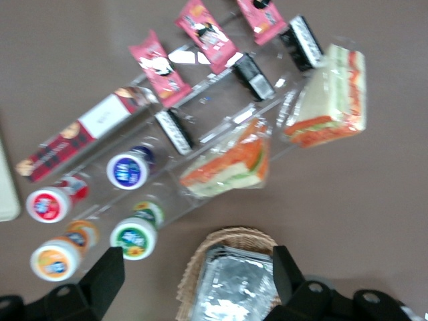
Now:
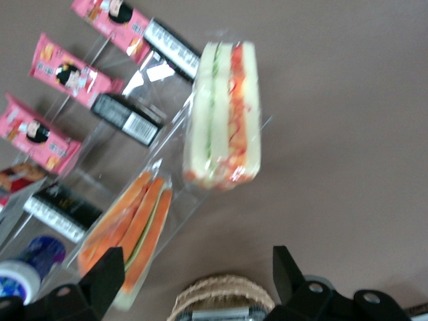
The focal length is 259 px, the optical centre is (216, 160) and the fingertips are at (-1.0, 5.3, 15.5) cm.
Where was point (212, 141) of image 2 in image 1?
[341, 103]
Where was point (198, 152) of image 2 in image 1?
[334, 105]
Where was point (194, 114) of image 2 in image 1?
[330, 84]
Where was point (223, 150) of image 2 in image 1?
[347, 110]
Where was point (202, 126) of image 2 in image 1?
[335, 92]
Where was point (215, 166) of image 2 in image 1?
[342, 117]
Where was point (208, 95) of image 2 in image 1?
[337, 76]
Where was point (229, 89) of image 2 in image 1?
[349, 77]
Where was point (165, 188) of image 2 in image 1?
[266, 134]
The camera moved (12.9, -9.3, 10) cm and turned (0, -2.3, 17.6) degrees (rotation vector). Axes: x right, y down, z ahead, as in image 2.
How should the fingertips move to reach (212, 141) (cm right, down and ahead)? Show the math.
In image 1: (341, 103)
Lens distortion: small
With the camera's turn undone = (341, 103) rotated by (0, 2.3, -17.6) degrees = (330, 65)
Shift in x = 330 - 212 = 118 px
Pixels from centre = 330 - 216 = 114 px
Depth = (focal length × move right - pixels from centre × move ahead) / shift = (259 × 12.9 - 114 × 10) / 118 = (3341.1 - 1140) / 118 = 2201.1 / 118 = 18.7 cm
Right of the camera = (x - centre x) × depth / focal length = (212 - 216) × 18.7 / 259 = -0.3 cm
Down from the camera = (y - centre y) × depth / focal length = (141 - 160) × 18.7 / 259 = -1.4 cm
Offset = (right, down, depth) - fingertips = (-0.3, -1.4, 18.7) - (-1.0, 5.3, 15.5) = (0.7, -6.7, 3.2) cm
If I closed now, would that point be between the fingertips? no
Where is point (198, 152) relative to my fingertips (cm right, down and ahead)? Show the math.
In image 1: (334, 105)
Lens distortion: small
With the camera's turn undone = (334, 105) rotated by (0, 2.3, -17.6) degrees = (324, 69)
Shift in x = 324 - 198 = 126 px
Pixels from centre = 324 - 216 = 108 px
Depth = (focal length × move right - pixels from centre × move ahead) / shift = (259 × 12.9 - 108 × 10) / 126 = (3341.1 - 1080) / 126 = 2261.1 / 126 = 17.9 cm
Right of the camera = (x - centre x) × depth / focal length = (198 - 216) × 17.9 / 259 = -1.2 cm
Down from the camera = (y - centre y) × depth / focal length = (152 - 160) × 17.9 / 259 = -0.6 cm
Offset = (right, down, depth) - fingertips = (-1.2, -0.6, 17.9) - (-1.0, 5.3, 15.5) = (-0.2, -5.9, 2.4) cm
If I closed now, would that point be between the fingertips? no
